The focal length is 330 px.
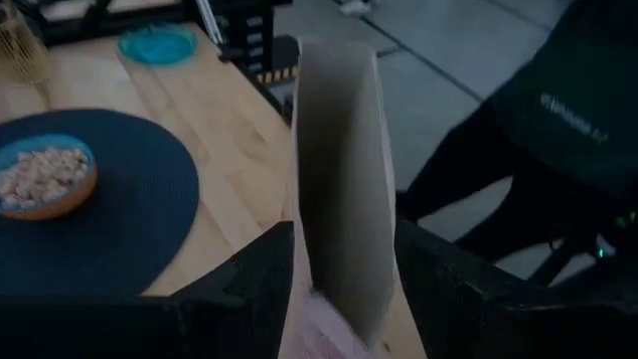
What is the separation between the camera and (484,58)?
9.339 ft

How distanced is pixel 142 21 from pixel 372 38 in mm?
2366

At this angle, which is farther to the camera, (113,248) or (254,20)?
(254,20)

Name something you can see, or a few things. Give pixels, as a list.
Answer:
- tall cardboard box (339, 179)

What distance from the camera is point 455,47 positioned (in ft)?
9.493

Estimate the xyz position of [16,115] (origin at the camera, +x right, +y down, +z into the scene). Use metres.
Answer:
(-0.492, -0.105, 0.529)

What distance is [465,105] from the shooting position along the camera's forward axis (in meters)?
2.368

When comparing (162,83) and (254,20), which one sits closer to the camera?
(162,83)

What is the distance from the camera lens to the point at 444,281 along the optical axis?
7.4cm

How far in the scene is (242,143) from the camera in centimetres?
55.7

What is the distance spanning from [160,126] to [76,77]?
218 millimetres

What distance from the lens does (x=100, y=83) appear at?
0.604m

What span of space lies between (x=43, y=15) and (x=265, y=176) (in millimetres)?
610

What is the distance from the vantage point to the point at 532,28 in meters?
3.308

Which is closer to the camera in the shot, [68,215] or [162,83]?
[68,215]

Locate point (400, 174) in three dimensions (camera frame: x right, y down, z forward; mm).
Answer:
(459, -28, 1842)

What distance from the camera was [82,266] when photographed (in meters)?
0.389

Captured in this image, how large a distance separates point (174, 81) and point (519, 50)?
3368mm
